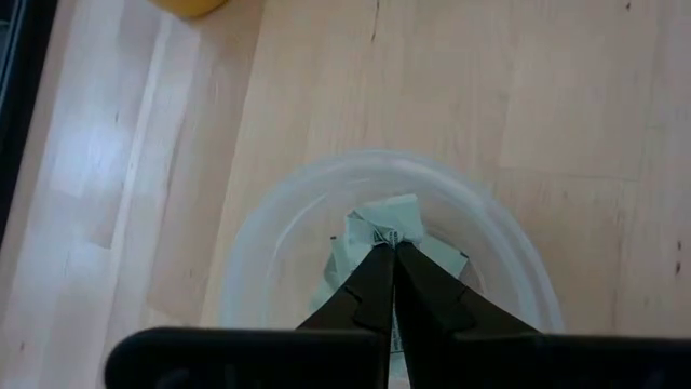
camera range to the sachet at pixel (384,227)	119 mm
farther from viewpoint the point at (567,276) vs the point at (227,213)	the point at (227,213)
farther item, the point at (21,284) vs the point at (639,93)	the point at (21,284)
the point at (39,320) depth	268 mm
distance between the sachet at pixel (384,227) and the point at (227,213)	122 mm
the point at (640,64) depth value	134 mm
distance camera to the point at (459,48)	163 mm
spatial distance the point at (21,284) to the point at (639,93)	423 mm
